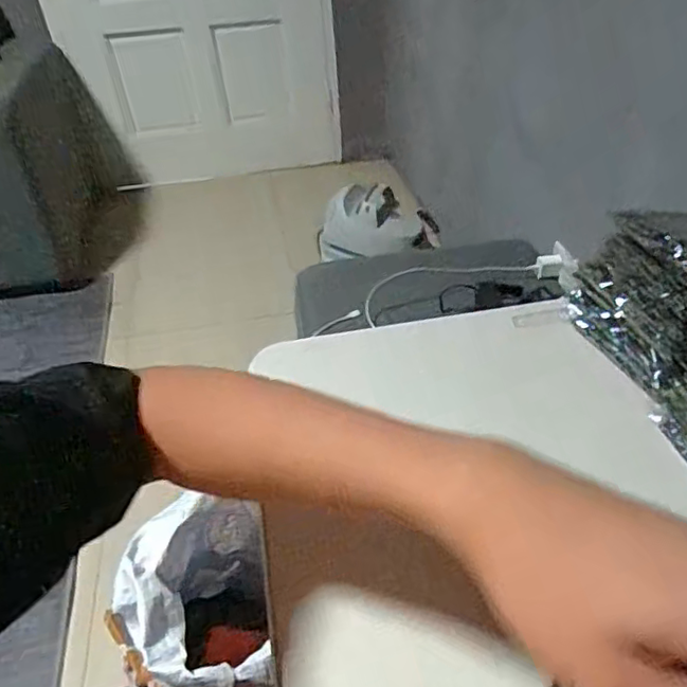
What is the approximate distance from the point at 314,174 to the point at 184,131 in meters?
0.586

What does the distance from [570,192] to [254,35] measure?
1357 mm

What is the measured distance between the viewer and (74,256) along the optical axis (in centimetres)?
172.5

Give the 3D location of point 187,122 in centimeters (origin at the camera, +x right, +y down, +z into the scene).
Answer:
(-62.4, -89.0, 261.8)

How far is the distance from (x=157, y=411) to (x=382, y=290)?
0.885 metres

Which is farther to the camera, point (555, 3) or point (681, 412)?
point (555, 3)

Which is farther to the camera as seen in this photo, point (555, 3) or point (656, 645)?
point (555, 3)

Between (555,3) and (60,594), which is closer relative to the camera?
(60,594)

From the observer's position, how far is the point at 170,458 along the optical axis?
35.5cm

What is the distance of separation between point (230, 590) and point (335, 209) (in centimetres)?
103.2

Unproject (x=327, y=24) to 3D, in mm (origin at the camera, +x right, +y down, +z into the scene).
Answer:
(-50, -1100, 2230)

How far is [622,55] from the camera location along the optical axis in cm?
146.0

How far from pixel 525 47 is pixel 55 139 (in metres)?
1.128

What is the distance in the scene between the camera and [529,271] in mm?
1267

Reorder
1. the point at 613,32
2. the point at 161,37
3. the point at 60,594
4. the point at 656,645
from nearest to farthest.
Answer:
1. the point at 656,645
2. the point at 60,594
3. the point at 613,32
4. the point at 161,37

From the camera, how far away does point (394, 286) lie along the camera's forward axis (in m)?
1.213

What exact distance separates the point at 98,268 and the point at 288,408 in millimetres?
1669

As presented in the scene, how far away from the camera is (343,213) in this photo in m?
1.709

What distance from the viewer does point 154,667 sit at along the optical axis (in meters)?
0.631

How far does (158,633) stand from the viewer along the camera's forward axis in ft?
2.143

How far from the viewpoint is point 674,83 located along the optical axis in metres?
1.458

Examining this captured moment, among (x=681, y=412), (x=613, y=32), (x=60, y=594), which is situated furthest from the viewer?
(x=613, y=32)

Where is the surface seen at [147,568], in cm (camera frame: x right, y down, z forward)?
(-21.7, 25.2, 69.9)
